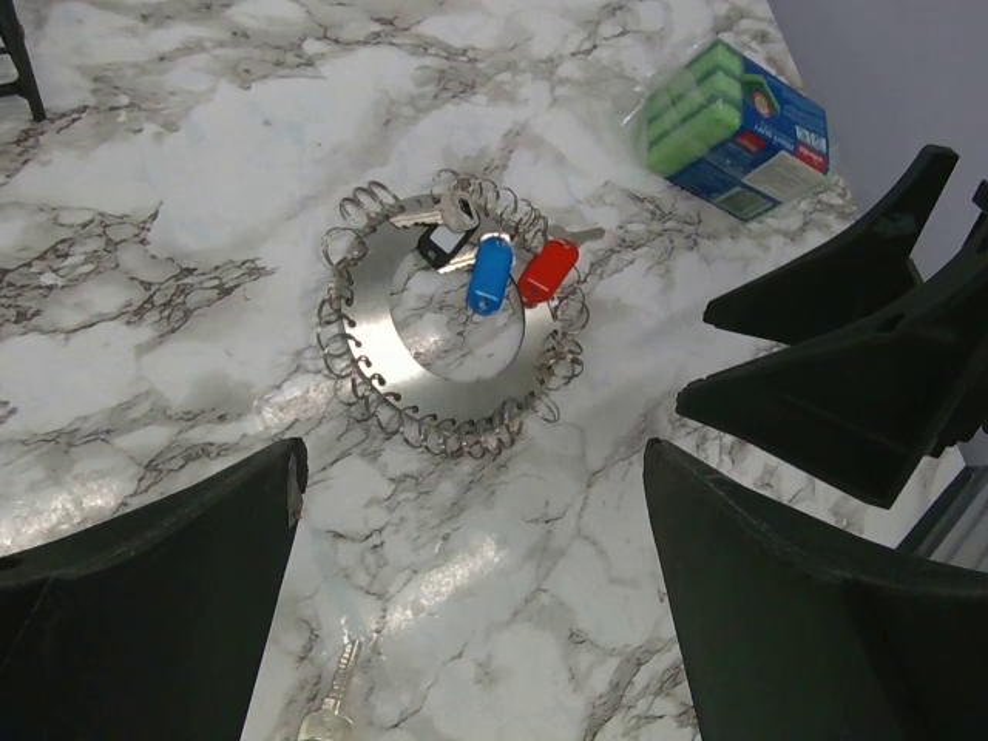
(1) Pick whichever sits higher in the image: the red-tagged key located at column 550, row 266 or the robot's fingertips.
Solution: The red-tagged key located at column 550, row 266
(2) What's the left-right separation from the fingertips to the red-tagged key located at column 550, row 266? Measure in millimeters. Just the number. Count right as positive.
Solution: 39
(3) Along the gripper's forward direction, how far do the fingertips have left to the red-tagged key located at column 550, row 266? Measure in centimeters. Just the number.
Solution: 21.0
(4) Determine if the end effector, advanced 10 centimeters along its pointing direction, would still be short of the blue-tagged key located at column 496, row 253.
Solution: Yes
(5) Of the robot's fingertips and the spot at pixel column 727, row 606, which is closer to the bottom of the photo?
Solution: The spot at pixel column 727, row 606
